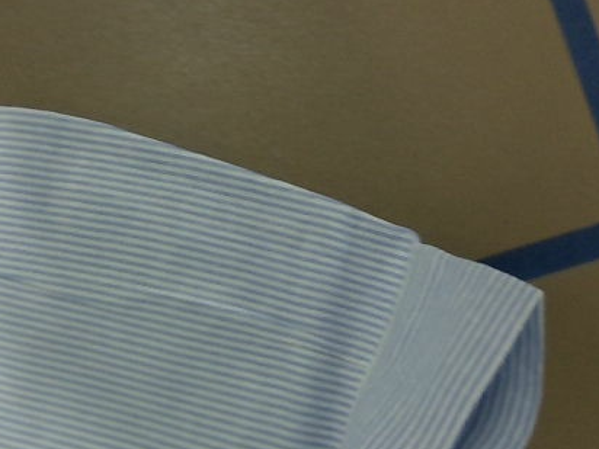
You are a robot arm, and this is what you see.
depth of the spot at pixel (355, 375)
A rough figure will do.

19 centimeters

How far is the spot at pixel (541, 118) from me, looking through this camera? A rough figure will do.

20 centimeters

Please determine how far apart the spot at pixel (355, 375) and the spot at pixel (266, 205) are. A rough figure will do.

6 centimeters

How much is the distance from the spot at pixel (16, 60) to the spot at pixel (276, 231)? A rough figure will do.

10 centimeters

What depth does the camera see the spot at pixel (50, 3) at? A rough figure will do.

21 centimeters

